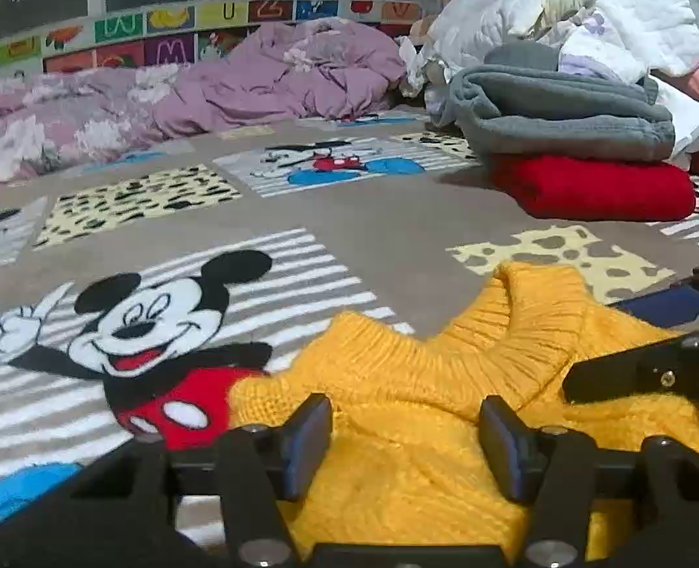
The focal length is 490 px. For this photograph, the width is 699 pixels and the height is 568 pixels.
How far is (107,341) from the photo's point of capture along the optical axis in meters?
0.282

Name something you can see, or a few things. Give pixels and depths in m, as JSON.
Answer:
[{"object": "folded grey garment", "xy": [563, 114], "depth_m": 0.458}, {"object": "rumpled purple quilt", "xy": [159, 101], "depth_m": 1.171}, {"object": "yellow knitted sweater", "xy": [407, 453], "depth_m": 0.134}, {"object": "Mickey Mouse blanket", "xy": [146, 329], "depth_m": 0.291}, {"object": "bed", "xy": [381, 218], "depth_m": 0.460}]

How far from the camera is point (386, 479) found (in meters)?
0.122

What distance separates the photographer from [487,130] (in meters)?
0.474

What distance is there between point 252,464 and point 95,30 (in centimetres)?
166.0

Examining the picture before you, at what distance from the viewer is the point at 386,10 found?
1.640m

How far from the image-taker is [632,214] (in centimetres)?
42.7

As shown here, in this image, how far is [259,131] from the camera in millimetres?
1148

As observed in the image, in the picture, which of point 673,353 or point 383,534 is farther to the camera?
point 673,353

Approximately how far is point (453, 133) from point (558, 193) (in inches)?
22.30

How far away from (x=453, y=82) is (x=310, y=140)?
1.685ft

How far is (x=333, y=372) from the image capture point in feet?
0.563

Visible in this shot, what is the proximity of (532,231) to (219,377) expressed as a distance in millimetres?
302

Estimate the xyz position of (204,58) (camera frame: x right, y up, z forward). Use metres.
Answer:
(-0.510, 0.760, 1.469)

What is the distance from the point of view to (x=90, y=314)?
0.324 meters

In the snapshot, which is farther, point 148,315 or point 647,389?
point 148,315

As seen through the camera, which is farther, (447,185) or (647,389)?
(447,185)

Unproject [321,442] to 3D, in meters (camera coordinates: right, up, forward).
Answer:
(-0.009, -0.045, 0.134)
